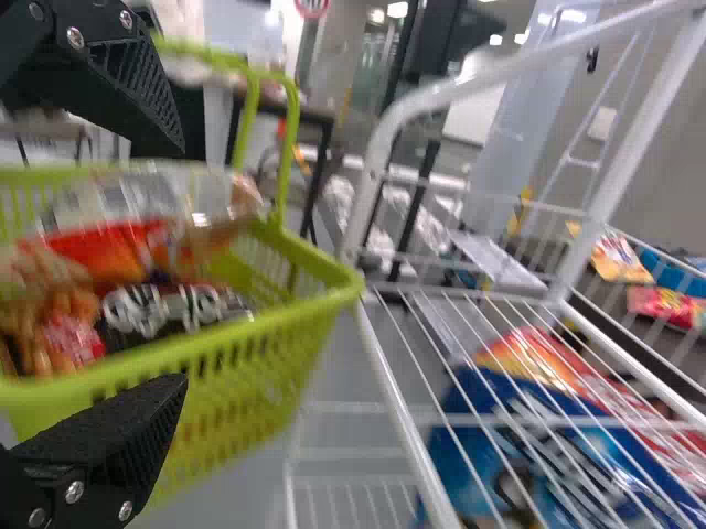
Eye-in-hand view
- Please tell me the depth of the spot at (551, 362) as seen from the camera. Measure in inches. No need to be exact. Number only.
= 15
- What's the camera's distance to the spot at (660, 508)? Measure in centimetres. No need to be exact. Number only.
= 28
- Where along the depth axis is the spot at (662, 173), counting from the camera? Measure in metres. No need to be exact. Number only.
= 1.57
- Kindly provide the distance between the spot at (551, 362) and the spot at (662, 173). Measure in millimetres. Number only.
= 1558
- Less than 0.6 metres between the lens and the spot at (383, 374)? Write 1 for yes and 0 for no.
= 1
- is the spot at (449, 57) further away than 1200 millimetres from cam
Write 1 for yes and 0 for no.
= 1
